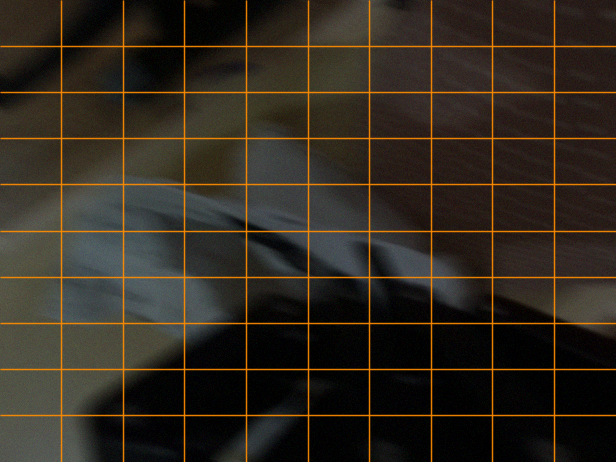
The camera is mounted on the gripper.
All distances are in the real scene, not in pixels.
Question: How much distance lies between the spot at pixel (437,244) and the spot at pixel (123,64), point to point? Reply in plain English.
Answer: Straight-line distance, the spot at pixel (437,244) to the spot at pixel (123,64): 71.4 cm.

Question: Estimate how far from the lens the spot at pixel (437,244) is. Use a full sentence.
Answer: The camera sees the spot at pixel (437,244) at a depth of 47.1 cm.

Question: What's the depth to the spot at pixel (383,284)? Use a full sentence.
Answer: By my estimate, the spot at pixel (383,284) is 14.1 cm from the camera.

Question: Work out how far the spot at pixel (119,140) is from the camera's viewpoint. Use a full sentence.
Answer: The picture puts the spot at pixel (119,140) at a depth of 94.3 cm.

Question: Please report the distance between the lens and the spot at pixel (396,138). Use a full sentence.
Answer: Seen from the camera, the spot at pixel (396,138) lies at a depth of 40.8 cm.

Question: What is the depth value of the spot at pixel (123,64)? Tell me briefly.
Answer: The depth of the spot at pixel (123,64) is 88.2 cm.

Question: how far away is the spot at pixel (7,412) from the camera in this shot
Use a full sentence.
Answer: The camera sees the spot at pixel (7,412) at a depth of 46.2 cm.

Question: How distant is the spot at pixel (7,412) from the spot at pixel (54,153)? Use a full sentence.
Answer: The distance of the spot at pixel (54,153) from the spot at pixel (7,412) is about 61.5 cm.

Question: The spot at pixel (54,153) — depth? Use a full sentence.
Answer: The spot at pixel (54,153) is at a depth of 92.5 cm.

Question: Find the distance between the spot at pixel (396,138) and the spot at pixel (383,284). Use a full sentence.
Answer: The real-world distance between the spot at pixel (396,138) and the spot at pixel (383,284) is approximately 28.8 cm.

